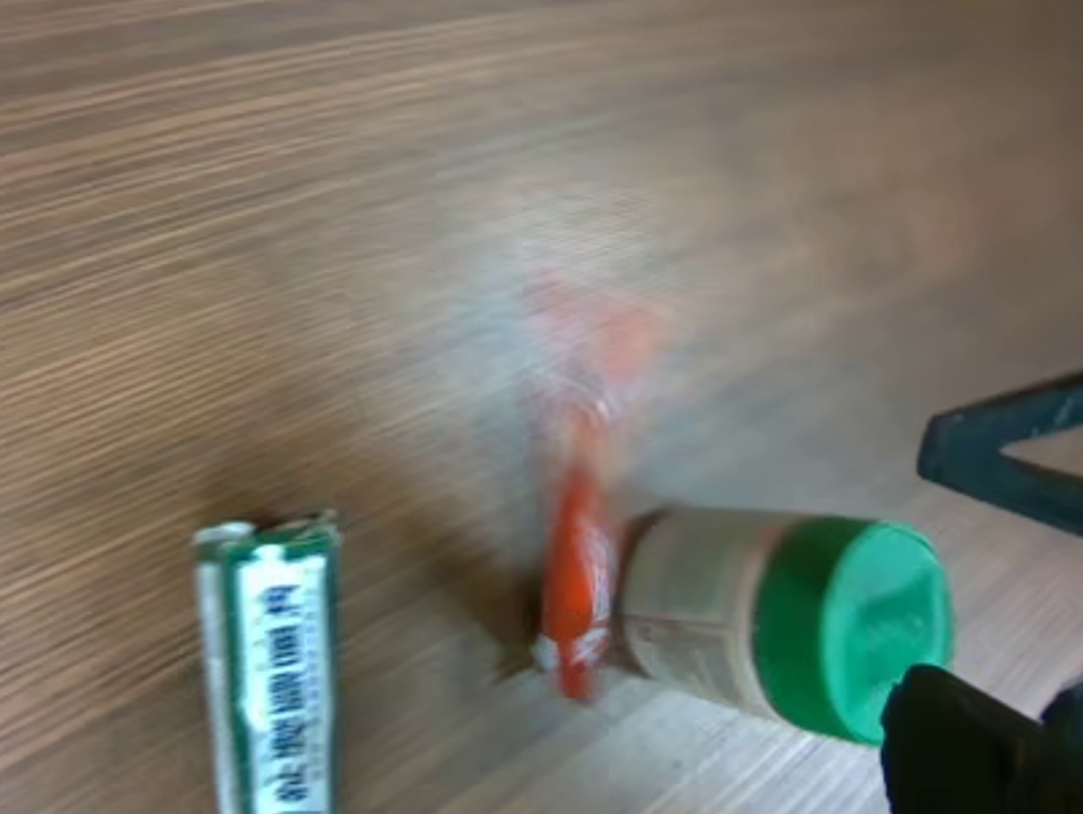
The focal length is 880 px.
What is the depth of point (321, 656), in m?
0.221
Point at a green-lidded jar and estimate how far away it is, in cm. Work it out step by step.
Location: (788, 607)
Opposite edges: (777, 717), (798, 516)
Span in pixels = √((798 - 777)² + (717 - 516)²) = 202 px
Actual span ≈ 6.0 cm
Distance = focal length · actual span / span in pixels = 880 · 6.0 / 202 = 26.1 cm
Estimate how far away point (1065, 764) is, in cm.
7.3
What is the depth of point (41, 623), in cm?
21.6
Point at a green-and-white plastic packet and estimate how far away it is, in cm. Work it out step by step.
Location: (265, 570)
Opposite edges: (211, 703), (335, 703)
Span in pixels = 335 - 211 = 124 px
Actual span ≈ 3.1 cm
Distance = focal length · actual span / span in pixels = 880 · 3.1 / 124 = 22.0 cm
